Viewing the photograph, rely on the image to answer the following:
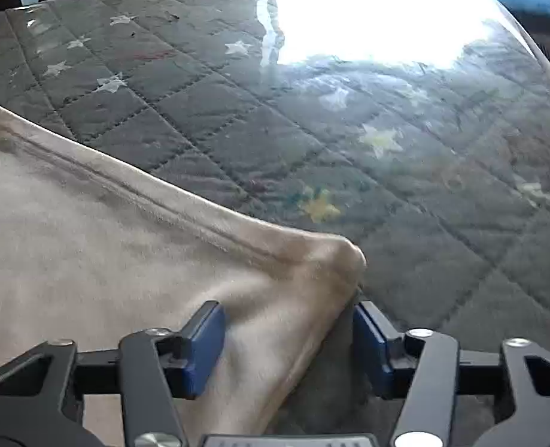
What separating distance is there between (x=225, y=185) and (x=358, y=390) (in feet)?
0.377

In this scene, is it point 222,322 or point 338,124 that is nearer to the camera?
point 222,322

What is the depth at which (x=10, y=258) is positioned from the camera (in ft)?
0.601

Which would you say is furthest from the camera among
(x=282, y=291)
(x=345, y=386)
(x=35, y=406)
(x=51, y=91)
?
(x=51, y=91)

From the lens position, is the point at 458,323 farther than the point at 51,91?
No

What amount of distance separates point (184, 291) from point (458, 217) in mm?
125

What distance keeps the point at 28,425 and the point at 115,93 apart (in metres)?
0.256

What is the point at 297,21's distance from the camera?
328mm

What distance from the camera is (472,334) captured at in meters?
0.155

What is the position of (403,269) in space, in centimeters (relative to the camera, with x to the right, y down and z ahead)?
(5.3, 1.9, 17.7)

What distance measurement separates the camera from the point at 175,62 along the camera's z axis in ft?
0.969

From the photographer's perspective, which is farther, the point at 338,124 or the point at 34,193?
the point at 338,124

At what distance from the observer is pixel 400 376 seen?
93 mm

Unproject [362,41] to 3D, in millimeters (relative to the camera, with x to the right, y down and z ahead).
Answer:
(64, -133, 303)

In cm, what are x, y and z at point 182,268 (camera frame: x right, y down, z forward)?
(-3.7, 1.8, 17.7)

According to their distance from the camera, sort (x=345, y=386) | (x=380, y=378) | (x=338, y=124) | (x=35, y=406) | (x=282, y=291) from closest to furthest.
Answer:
(x=35, y=406) < (x=380, y=378) < (x=345, y=386) < (x=282, y=291) < (x=338, y=124)

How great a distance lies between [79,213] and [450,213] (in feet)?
0.572

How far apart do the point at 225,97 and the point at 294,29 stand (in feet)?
0.335

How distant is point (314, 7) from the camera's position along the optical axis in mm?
346

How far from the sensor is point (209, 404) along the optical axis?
0.136 m

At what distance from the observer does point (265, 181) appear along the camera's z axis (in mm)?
214

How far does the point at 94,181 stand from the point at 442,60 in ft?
0.788

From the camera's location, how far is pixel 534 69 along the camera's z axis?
27.7 cm
